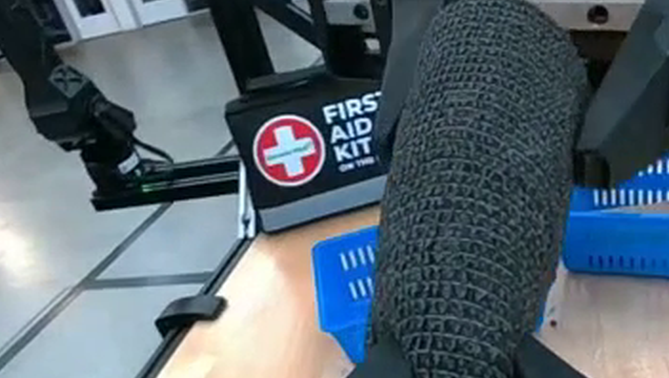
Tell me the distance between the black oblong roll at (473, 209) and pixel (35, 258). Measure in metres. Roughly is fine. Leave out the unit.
2.9
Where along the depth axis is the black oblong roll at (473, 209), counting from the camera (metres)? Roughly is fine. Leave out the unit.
0.1
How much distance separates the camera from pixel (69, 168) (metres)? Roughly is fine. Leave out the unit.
3.7
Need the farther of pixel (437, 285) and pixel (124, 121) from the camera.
pixel (124, 121)
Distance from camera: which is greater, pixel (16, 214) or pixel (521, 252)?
pixel (16, 214)
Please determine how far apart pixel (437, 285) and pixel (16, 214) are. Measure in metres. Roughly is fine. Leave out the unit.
3.5
